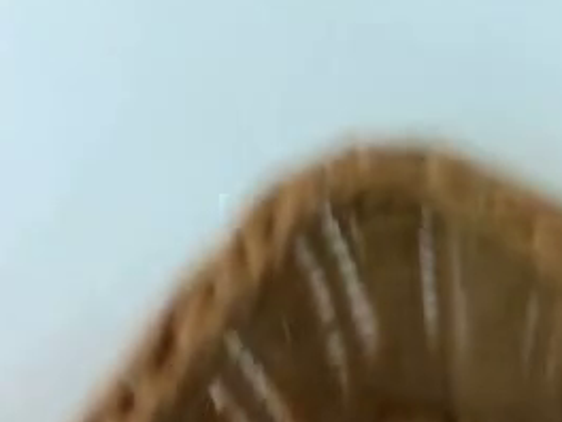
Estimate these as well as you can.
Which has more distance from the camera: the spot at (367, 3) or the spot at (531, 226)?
The spot at (367, 3)
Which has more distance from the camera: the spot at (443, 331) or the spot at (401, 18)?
The spot at (401, 18)
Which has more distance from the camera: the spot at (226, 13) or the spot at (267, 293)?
The spot at (226, 13)
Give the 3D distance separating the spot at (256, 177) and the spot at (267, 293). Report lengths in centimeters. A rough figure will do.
Approx. 9 cm
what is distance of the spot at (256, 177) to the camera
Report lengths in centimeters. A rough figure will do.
Approx. 35 cm
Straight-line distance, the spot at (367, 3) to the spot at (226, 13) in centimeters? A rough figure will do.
Approx. 4 cm
